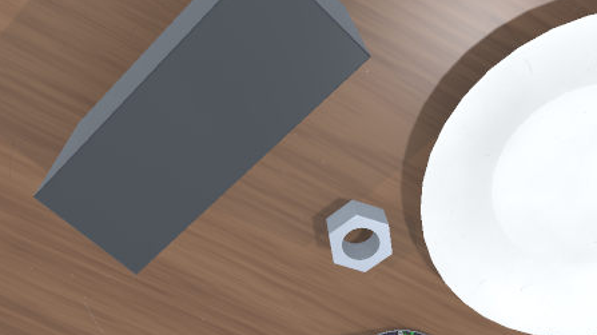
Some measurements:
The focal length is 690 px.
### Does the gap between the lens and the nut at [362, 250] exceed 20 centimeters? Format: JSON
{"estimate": true}

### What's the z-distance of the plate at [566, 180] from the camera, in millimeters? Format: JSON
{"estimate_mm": 381}

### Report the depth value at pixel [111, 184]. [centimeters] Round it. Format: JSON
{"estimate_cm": 28}

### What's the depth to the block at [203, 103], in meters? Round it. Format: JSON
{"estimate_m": 0.27}

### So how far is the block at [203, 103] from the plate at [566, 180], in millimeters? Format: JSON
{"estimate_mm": 216}

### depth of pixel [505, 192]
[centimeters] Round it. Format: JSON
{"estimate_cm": 38}

